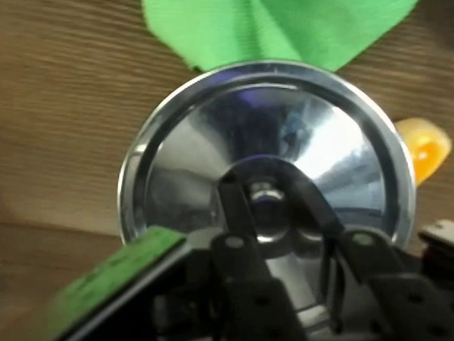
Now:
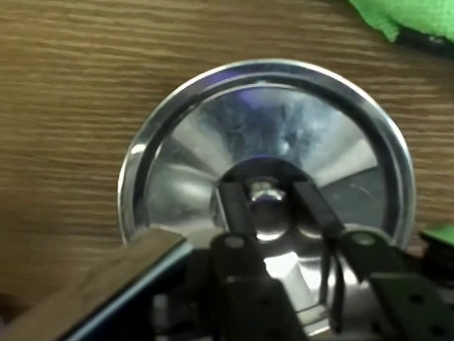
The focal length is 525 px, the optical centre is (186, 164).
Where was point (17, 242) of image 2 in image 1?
out of view
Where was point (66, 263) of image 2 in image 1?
out of view
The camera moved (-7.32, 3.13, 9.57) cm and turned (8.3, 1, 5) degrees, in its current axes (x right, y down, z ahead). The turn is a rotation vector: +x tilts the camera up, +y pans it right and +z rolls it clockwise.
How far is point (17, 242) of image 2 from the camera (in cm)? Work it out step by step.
Match in image 1: out of view, so can't triangulate
Estimated depth ≈ 21.5 cm
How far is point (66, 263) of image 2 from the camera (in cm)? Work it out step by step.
Match in image 1: out of view, so can't triangulate
Estimated depth ≈ 21.5 cm
